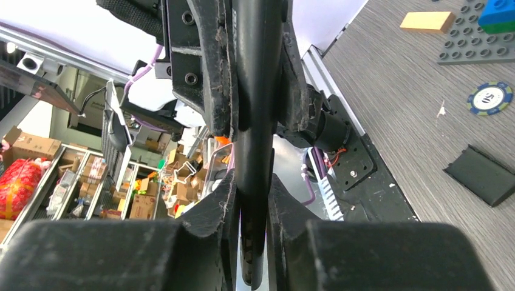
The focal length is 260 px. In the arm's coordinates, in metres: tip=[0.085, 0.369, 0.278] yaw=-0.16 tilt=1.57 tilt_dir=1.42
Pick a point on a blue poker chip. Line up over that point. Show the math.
Blue poker chip: pixel (491, 97)
Spot straight below the gripper: (479, 252)
Gap right in the image ≈ 0.086 m
Gap up in the image ≈ 0.144 m
Image right, in the arm's axes = (cos(yaw), sin(yaw)) = (cos(-0.16), sin(-0.16)) = (0.987, -0.159)
Image up, in the arm's axes = (-sin(yaw), cos(yaw)) = (0.159, 0.987)
Move = gap right * image right + gap up * image up = 0.086 * (0.987, -0.159) + 0.144 * (0.159, 0.987) = (0.108, 0.128) m
Goal = tip + move = (0.085, 0.369) + (0.108, 0.128) = (0.193, 0.497) m
Length of the move = sqrt(0.108^2 + 0.128^2) = 0.167 m
Lined up before moving (within 0.02 m)? 0.167 >= 0.02, so no
